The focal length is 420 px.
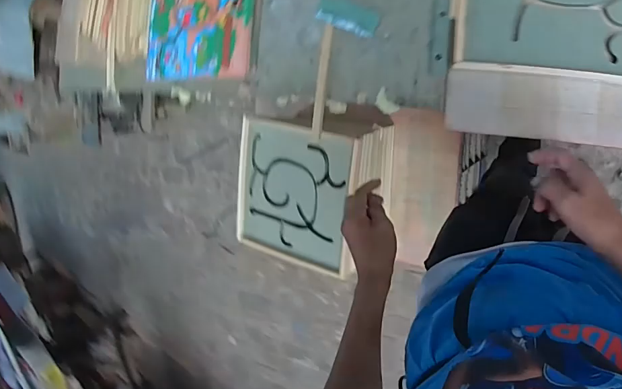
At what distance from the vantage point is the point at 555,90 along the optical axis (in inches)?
17.18

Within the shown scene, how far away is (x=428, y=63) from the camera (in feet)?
1.725

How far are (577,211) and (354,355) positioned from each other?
293mm

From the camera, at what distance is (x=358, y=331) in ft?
1.557

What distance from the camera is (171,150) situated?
74.28 inches

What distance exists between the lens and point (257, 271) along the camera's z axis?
177.5 cm

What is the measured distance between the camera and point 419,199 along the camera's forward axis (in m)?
0.964

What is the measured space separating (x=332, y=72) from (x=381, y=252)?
27.7cm

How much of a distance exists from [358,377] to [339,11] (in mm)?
485

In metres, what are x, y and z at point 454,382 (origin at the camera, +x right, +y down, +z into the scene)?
(0.096, 0.140, 0.270)

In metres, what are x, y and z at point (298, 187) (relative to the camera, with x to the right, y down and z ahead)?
(-0.028, -0.015, 0.887)

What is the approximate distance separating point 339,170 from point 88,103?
1.219 m

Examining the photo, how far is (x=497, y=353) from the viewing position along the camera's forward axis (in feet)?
0.891

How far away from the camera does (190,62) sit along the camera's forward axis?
0.710 m

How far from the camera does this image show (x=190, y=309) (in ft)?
6.944

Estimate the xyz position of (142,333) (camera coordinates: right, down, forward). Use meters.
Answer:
(-1.119, 0.841, 2.356)
